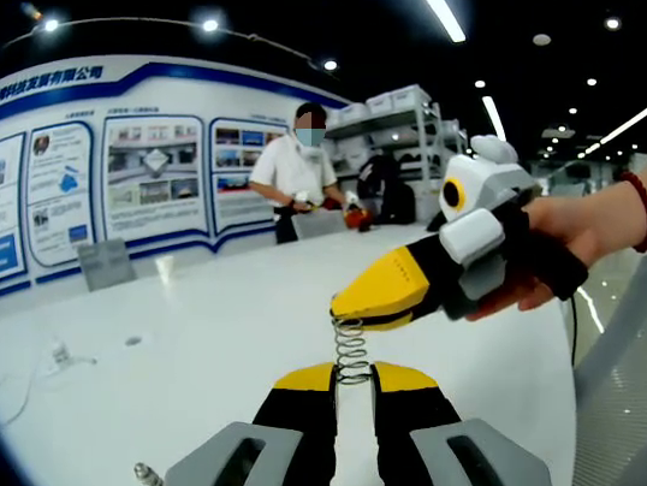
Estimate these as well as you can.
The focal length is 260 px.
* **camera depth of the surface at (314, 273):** 28.8 in
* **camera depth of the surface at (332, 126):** 105.6 in
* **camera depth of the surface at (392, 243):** 42.3 in
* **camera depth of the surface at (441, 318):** 14.8 in
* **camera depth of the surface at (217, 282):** 28.7 in
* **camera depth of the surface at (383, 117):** 87.9 in
